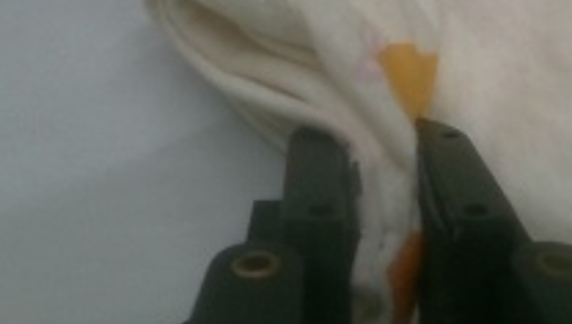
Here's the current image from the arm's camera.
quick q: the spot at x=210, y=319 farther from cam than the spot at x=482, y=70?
No.
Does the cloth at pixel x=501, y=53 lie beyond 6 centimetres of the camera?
Yes.
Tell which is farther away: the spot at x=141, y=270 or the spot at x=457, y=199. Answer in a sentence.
As for the spot at x=141, y=270 and the spot at x=457, y=199, the farther away is the spot at x=141, y=270.
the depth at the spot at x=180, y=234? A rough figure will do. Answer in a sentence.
Measured from the camera, the spot at x=180, y=234 is 10 centimetres away.
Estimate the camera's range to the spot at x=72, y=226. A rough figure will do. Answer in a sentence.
The range from the camera to the spot at x=72, y=226 is 10 centimetres.
